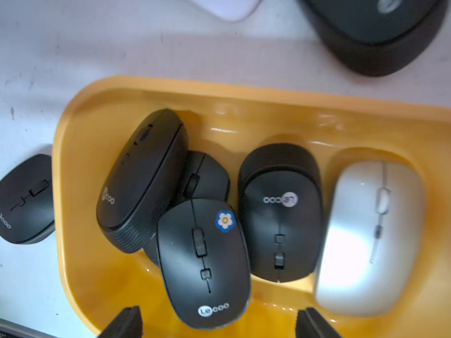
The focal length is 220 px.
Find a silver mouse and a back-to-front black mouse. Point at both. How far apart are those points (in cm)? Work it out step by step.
Silver mouse: at (369, 237), depth: about 14.5 cm
Back-to-front black mouse: at (280, 213), depth: about 14.8 cm
Difference across the image: about 6.0 cm
Depth difference = 14.8 - 14.5 = 0.3 cm
Distance = sqrt(difference across the image^2 + depth difference^2) = sqrt(6.0^2 + 0.3^2) = 6.0 cm
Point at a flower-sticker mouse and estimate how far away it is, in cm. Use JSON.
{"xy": [203, 261], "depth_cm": 14.4}
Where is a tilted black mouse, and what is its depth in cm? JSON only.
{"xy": [143, 179], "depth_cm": 14.1}
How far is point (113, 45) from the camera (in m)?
0.177
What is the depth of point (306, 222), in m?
0.149
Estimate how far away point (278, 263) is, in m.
0.161
